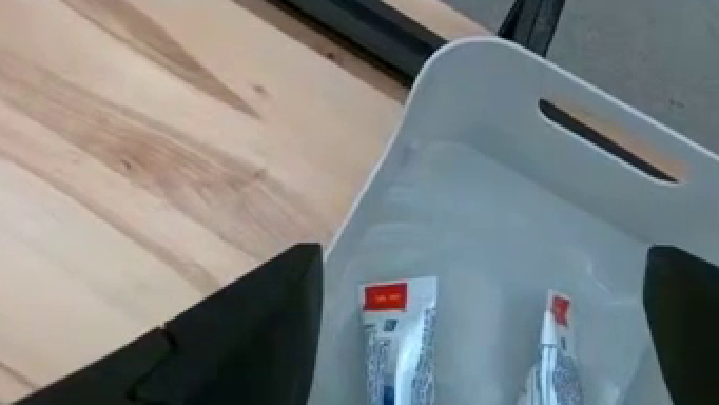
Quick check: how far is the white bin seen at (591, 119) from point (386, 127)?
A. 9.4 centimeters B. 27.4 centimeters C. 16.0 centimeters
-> A
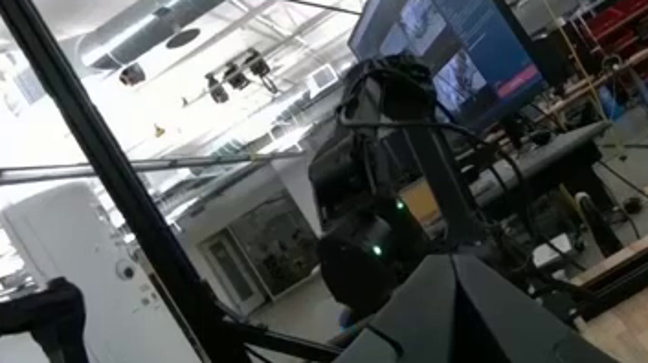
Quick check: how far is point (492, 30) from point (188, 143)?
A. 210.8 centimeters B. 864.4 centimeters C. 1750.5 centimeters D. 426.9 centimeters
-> D
